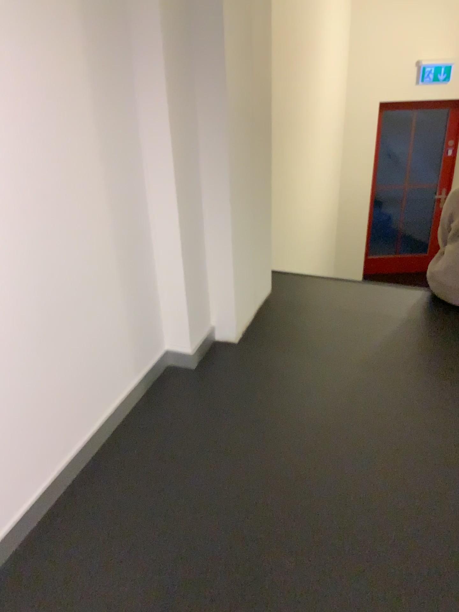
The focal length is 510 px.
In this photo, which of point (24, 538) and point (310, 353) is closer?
point (24, 538)

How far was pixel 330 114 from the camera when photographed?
4.60m

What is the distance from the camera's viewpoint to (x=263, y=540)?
1.52 meters

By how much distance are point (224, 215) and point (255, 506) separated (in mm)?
1167

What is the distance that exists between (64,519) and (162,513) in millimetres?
307

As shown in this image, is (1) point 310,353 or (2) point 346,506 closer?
(2) point 346,506

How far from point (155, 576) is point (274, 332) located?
53.4 inches

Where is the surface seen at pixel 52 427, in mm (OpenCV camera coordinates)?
(-558, 408, 1627)

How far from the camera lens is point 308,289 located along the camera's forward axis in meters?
2.99

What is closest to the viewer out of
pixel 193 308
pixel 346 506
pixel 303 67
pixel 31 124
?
pixel 31 124

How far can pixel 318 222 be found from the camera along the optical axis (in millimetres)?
4688

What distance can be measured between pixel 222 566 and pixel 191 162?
1457 millimetres

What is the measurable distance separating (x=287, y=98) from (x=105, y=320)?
8.67 ft

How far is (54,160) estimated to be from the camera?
4.80 ft

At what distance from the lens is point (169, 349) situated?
89.5 inches

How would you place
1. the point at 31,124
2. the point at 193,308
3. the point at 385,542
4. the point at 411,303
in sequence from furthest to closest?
the point at 411,303, the point at 193,308, the point at 385,542, the point at 31,124

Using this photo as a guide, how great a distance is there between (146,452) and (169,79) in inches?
52.3

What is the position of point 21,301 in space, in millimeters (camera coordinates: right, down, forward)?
(-573, 5, 1420)

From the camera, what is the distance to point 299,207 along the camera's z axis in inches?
175

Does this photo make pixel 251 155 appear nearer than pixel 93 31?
No

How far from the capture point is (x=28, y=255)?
55.9 inches

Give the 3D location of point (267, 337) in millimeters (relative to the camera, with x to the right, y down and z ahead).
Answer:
(193, 185, 2520)

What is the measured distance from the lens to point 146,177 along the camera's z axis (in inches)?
73.0
